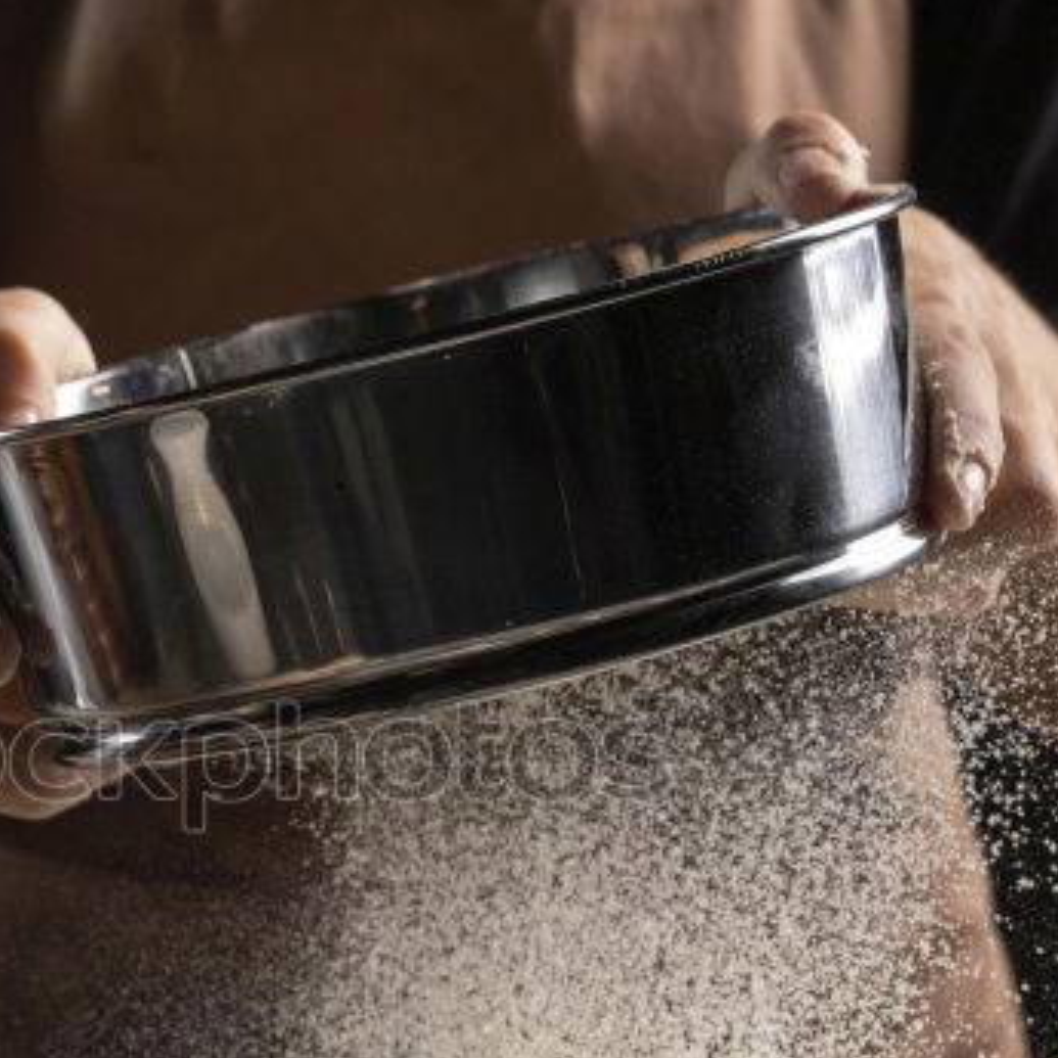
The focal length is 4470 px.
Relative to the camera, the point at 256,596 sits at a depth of 90.5 cm.
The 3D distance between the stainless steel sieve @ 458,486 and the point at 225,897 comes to 45.2 cm.
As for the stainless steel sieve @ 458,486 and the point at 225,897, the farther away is the point at 225,897.
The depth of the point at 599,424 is 89.0 cm.
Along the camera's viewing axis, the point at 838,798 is 123.6 cm out.
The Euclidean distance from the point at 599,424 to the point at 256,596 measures 7.7 cm.
